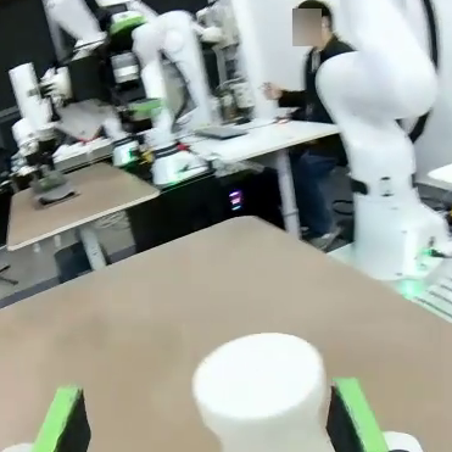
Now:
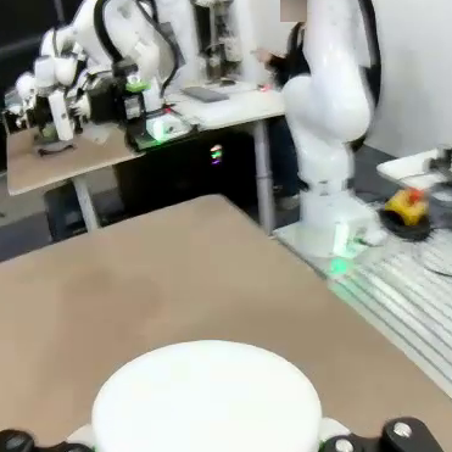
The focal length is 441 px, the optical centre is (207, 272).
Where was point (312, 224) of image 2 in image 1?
[373, 238]
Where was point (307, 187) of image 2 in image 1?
[364, 187]
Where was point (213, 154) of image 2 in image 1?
[233, 199]
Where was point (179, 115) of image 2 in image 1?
[194, 153]
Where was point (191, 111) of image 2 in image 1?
[207, 149]
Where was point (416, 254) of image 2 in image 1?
out of view
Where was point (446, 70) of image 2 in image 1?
out of view
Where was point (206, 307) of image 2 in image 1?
hidden
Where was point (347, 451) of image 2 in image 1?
on the gripper
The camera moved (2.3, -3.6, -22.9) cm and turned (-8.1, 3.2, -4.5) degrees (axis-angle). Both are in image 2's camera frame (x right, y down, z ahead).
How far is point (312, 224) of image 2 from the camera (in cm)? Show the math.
Match in image 1: (373, 238)
Lens distortion: too large to triangulate
Depth by eye ≈ 99.0 cm
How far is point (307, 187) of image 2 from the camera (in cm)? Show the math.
Match in image 1: (364, 187)
Lens distortion: too large to triangulate
Depth by eye ≈ 93.6 cm
